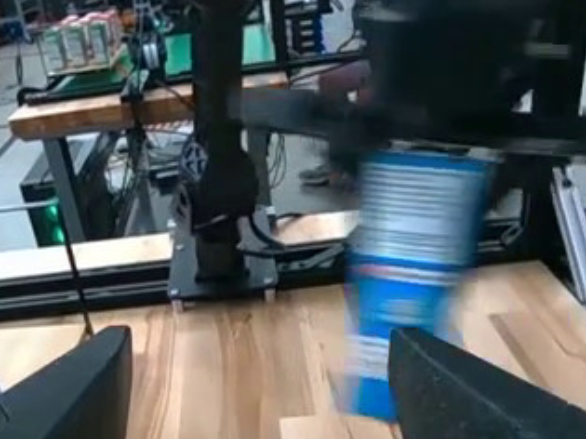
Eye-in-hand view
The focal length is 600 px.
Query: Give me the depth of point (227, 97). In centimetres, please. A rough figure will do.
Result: About 57 centimetres
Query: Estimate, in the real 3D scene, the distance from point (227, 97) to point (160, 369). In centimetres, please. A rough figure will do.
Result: About 28 centimetres
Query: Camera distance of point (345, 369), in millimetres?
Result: About 577 millimetres
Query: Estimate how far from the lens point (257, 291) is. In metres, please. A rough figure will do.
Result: About 0.69 metres
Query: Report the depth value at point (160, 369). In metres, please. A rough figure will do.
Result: About 0.59 metres
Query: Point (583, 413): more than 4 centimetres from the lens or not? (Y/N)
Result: Y
